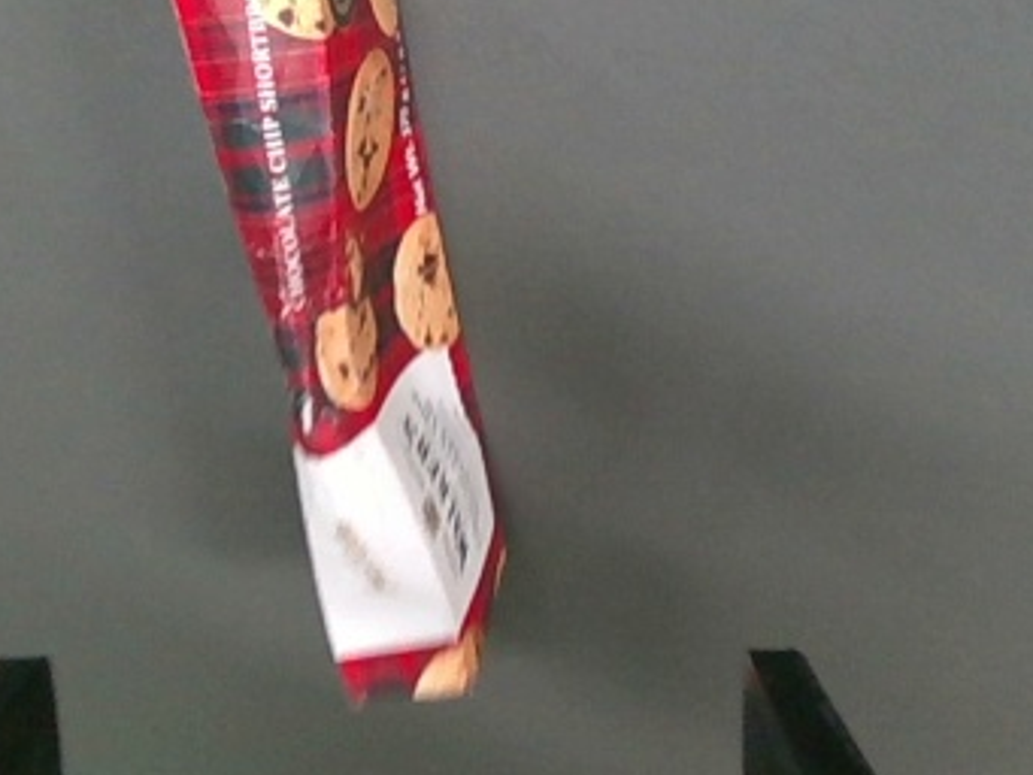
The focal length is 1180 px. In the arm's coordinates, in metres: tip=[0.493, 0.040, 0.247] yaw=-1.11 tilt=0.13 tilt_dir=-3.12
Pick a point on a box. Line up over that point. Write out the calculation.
Box: at (343, 286)
Where the gripper would land: (478, 232)
Offset right in the picture ~ -0.035 m
Offset up in the picture ~ 0.001 m
Picture right, in the arm's axes = (cos(yaw), sin(yaw)) = (cos(-1.11), sin(-1.11)) = (0.445, -0.896)
Picture up, in the arm's axes = (-sin(yaw), cos(yaw)) = (0.896, 0.445)
Move = offset right * picture right + offset up * picture up = -0.035 * (0.445, -0.896) + 0.001 * (0.896, 0.445) = (-0.015, 0.032) m
Goal = tip + move = (0.493, 0.040) + (-0.015, 0.032) = (0.478, 0.072) m
Length of the move = sqrt((-0.015)**2 + 0.032**2) = 0.035 m
Already lined up (within 0.02 m)? 0.035 >= 0.02, so no
